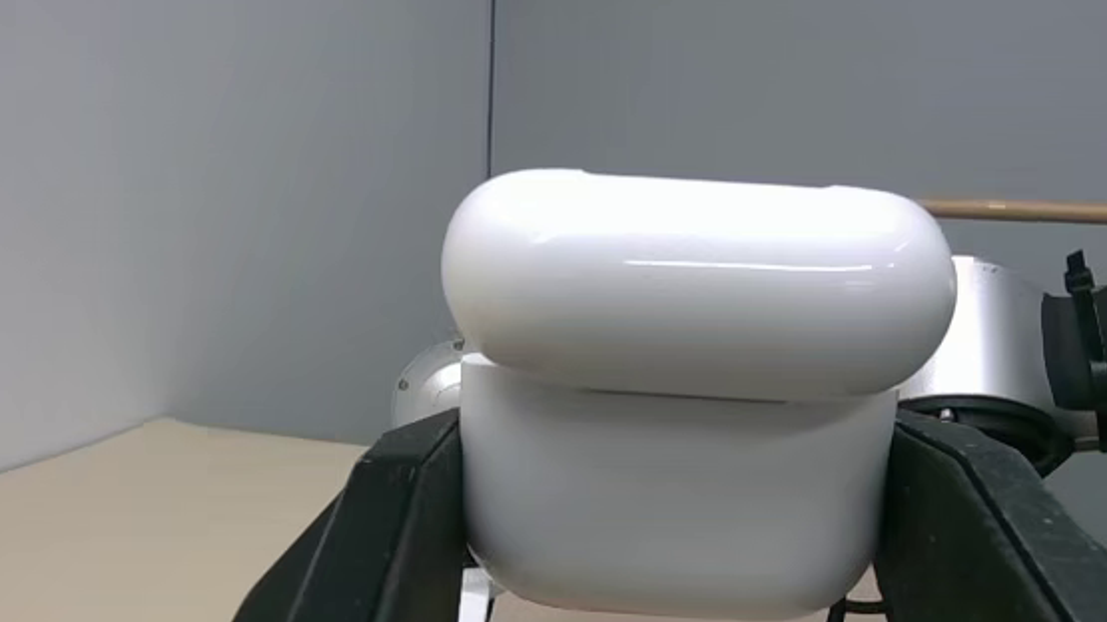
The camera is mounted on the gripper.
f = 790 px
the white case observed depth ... 85mm
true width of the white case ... 47mm
